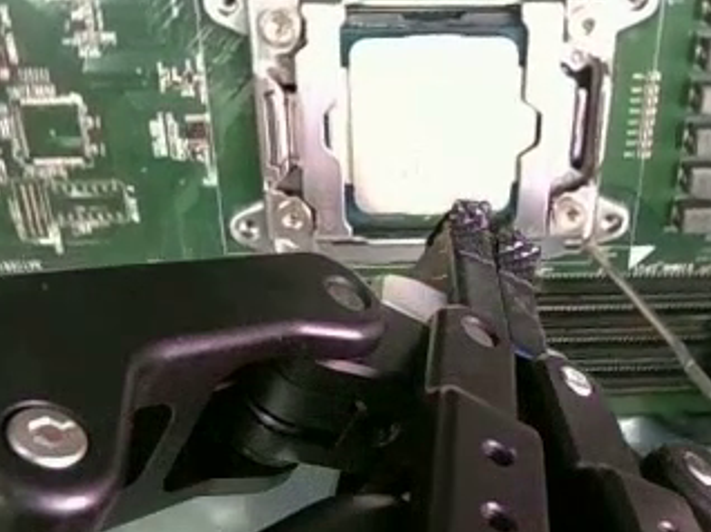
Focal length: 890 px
(1) depth of the surface at (273, 110)
Solution: 21.3 cm
(2) depth of the surface at (546, 372)
Solution: 12.0 cm
(3) depth of the surface at (48, 349)
Solution: 8.1 cm
(4) depth of the surface at (421, 296)
Solution: 13.3 cm
